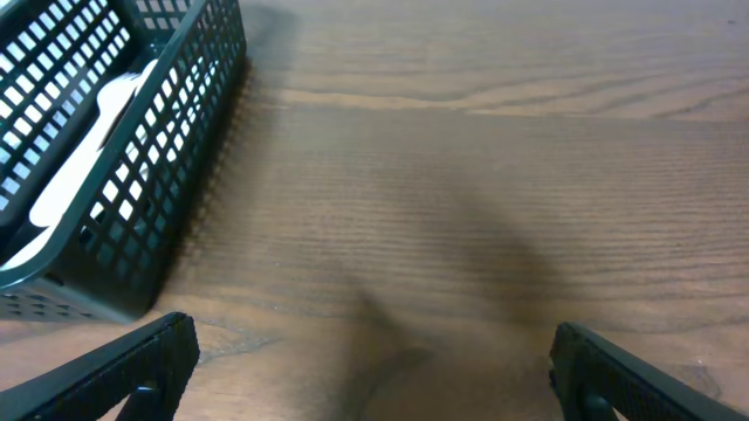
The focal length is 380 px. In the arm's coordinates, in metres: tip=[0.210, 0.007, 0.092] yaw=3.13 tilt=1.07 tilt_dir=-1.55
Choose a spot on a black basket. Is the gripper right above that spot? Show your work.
Black basket: at (74, 41)
Spot straight below the gripper: (384, 413)
Error right in the picture ≈ -0.228 m
Error up in the picture ≈ 0.240 m
Picture right, in the arm's axes = (cos(yaw), sin(yaw)) = (cos(3.13), sin(3.13)) = (-1.000, 0.012)
Picture up, in the arm's axes = (-sin(yaw), cos(yaw)) = (-0.012, -1.000)
Move = error right × picture right + error up × picture up = -0.228 × (-1.000, 0.012) + 0.240 × (-0.012, -1.000) = (0.225, -0.243) m
Goal = tip + move = (0.210, 0.007) + (0.225, -0.243) = (0.435, -0.236) m
Distance to move = √(0.225² + (-0.243)²) = 0.331 m
Lined up (within 0.02 m)? 0.331 ≥ 0.02, so no
